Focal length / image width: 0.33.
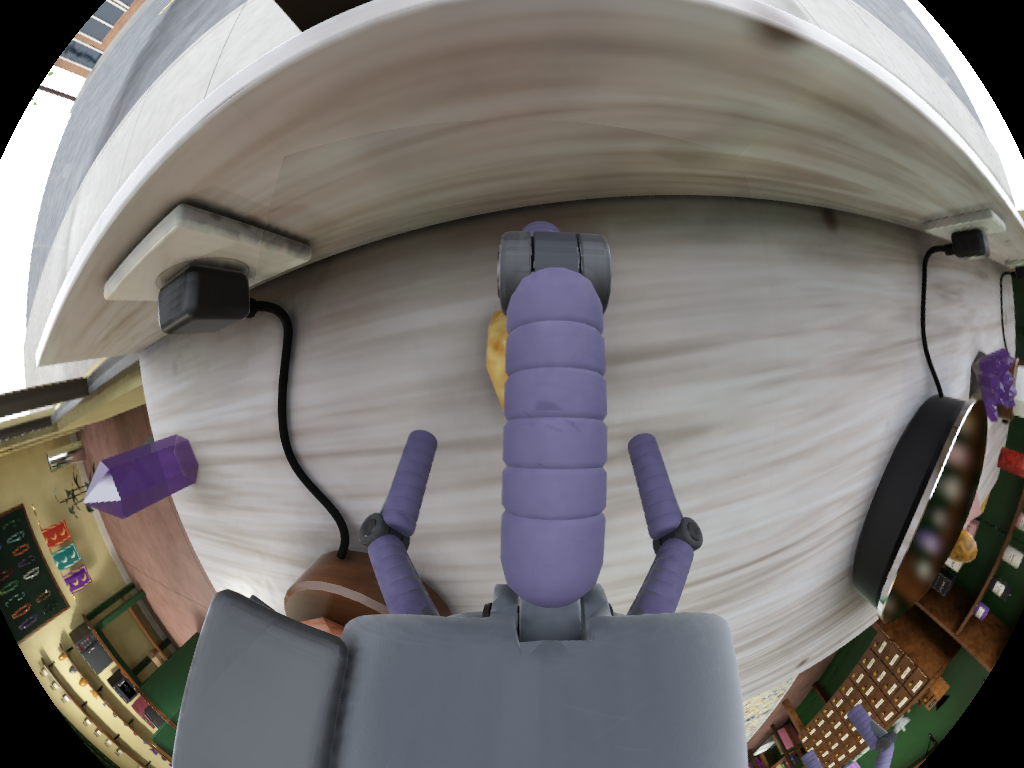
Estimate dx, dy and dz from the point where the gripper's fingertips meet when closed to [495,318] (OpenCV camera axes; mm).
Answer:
(-16, -31, 16)

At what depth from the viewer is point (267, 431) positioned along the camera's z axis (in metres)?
0.19

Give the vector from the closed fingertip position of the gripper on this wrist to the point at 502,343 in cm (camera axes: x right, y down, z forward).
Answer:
(-1.3, -1.9, 0.1)

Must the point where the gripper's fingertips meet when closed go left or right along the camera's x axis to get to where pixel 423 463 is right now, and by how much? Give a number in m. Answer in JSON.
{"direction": "left", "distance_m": 0.046}

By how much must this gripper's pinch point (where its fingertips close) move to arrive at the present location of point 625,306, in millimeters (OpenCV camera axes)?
(49, -43, 34)

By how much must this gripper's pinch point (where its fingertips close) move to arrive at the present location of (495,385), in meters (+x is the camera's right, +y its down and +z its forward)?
(-0.016, -0.002, 0.012)

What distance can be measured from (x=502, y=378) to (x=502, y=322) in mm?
24

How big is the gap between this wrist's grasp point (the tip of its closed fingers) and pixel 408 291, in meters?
0.09

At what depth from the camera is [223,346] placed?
0.18 m

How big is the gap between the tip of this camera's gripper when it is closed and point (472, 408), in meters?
0.06

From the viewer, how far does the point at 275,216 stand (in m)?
0.10

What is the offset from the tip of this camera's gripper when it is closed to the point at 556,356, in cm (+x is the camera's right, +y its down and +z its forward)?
(-0.4, -0.6, -9.1)

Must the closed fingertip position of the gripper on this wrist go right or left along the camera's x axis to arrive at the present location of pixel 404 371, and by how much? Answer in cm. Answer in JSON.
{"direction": "left", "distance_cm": 6.7}

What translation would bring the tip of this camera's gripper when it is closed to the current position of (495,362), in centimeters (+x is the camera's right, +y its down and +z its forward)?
(-1.6, -1.1, 0.7)

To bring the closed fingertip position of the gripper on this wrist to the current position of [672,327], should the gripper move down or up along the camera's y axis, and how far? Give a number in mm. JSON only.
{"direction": "up", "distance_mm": 33}

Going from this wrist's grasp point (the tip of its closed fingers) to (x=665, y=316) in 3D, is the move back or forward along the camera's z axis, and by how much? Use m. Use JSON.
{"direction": "forward", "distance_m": 0.033}

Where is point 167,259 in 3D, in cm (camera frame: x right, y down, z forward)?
(-13.2, -4.8, 7.4)

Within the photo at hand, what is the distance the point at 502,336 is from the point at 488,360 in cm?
1.3

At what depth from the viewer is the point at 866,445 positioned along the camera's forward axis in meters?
0.16
